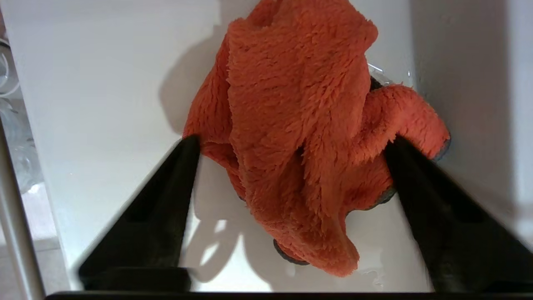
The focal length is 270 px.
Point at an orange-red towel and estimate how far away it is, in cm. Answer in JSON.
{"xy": [293, 125], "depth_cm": 10.0}
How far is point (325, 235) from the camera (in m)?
0.109
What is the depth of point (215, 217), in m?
0.171
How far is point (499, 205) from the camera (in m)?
0.118
